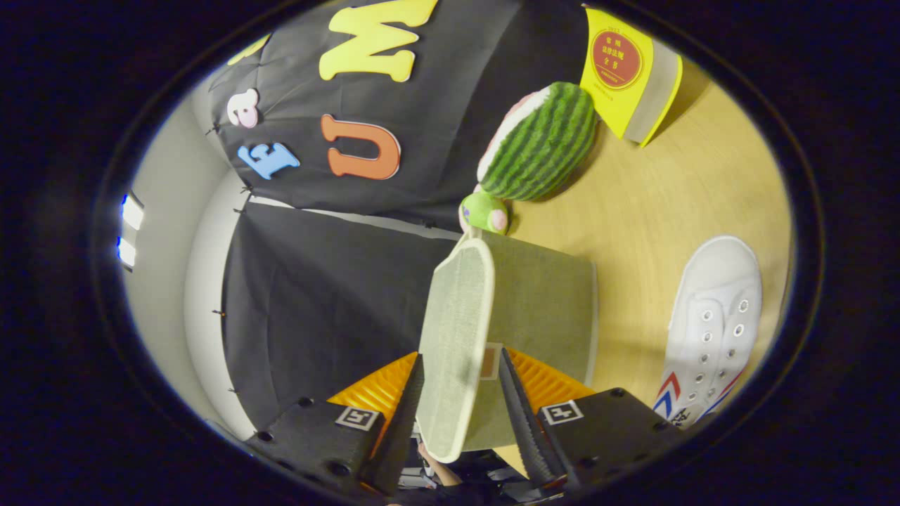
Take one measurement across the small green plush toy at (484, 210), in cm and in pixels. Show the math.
Physical size ~ 12.5 cm
Endpoints: (459, 206), (510, 216)
Apparent size = sqrt((510 - 459)**2 + (216 - 206)**2) = 52 px
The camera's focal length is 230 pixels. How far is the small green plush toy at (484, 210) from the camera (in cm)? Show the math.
Depth = focal length * physical size / apparent size = 230 * 12.5 / 52 = 55.3 cm
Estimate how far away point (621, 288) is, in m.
0.212
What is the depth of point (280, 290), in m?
0.819
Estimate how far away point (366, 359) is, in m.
0.856
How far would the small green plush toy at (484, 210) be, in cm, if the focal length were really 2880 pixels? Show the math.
Depth = focal length * physical size / apparent size = 2880 * 12.5 / 52 = 692.3 cm
